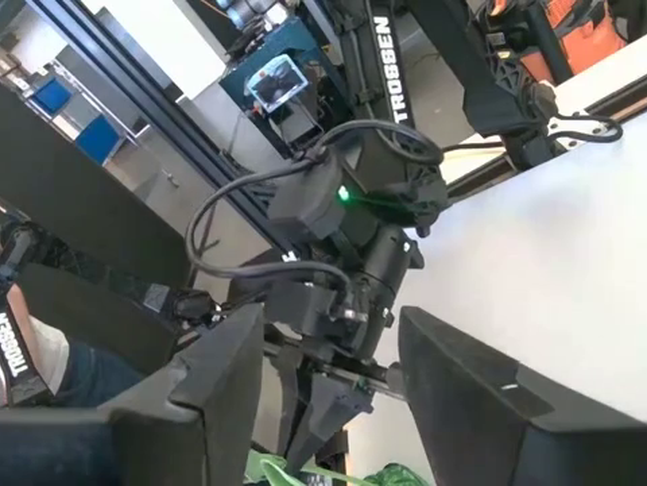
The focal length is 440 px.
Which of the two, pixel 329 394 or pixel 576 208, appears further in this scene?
pixel 576 208

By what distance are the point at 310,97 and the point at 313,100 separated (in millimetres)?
28

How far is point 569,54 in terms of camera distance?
1.681 m

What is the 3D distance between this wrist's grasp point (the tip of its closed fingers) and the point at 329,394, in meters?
0.220

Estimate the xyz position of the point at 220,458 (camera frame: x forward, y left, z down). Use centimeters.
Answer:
(6.6, 1.6, 3.3)

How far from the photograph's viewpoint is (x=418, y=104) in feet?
8.500

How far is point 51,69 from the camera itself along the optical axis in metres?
3.304

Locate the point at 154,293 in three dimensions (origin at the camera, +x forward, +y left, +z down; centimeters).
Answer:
(73.3, 29.3, 8.7)

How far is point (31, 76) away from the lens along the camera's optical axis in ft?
10.871

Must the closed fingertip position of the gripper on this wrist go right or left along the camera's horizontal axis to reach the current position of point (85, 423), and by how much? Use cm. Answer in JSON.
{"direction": "left", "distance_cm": 2.2}

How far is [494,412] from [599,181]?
0.590 m

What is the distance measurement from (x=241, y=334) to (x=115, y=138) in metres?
3.858

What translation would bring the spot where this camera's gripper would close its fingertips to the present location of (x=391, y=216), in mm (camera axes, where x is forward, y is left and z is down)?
(260, -53, -41)

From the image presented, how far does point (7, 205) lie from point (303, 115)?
1790mm

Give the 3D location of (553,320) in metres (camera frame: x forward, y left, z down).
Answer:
(0.479, -0.243, 0.083)

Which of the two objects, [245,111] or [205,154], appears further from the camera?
[245,111]

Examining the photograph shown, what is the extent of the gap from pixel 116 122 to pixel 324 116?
1740 millimetres

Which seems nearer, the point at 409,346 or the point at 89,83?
the point at 409,346

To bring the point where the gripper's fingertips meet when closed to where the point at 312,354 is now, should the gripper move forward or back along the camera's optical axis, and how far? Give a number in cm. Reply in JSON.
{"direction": "forward", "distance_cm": 21.4}

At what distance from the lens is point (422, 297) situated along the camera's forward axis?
604 mm

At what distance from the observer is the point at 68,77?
330.7 cm

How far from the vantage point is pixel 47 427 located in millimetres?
33

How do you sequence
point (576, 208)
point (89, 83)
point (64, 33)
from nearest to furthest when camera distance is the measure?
1. point (64, 33)
2. point (576, 208)
3. point (89, 83)

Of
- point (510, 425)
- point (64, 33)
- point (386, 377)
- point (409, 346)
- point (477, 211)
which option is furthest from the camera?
point (477, 211)

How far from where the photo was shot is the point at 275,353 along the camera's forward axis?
1.160 feet

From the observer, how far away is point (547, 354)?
18.14 inches

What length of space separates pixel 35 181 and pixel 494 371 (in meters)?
2.781
